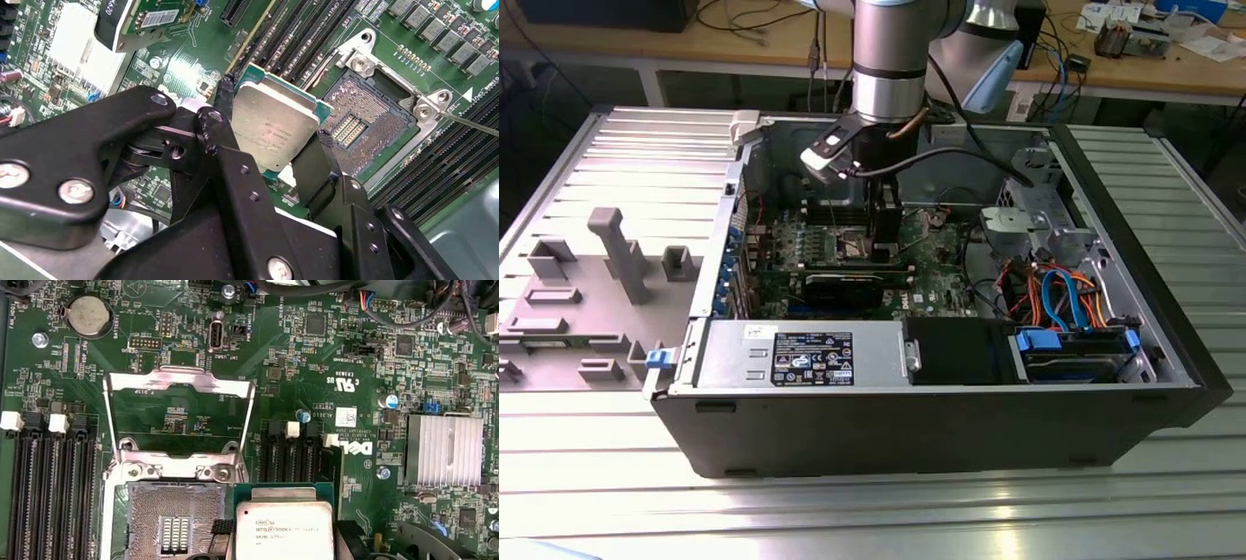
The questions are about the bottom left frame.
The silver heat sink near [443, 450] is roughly 5 cm across.
